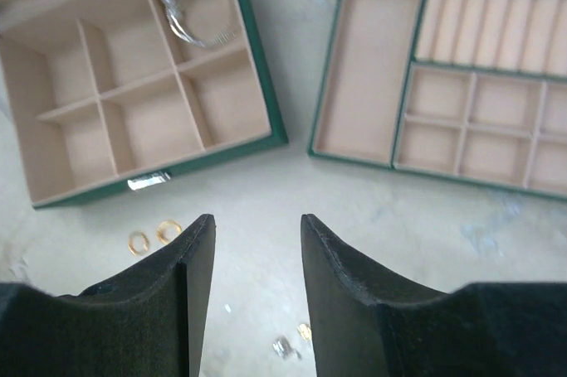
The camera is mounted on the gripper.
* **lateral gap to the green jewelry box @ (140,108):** Left 0.116 m.
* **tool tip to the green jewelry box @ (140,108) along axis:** 0.197 m.
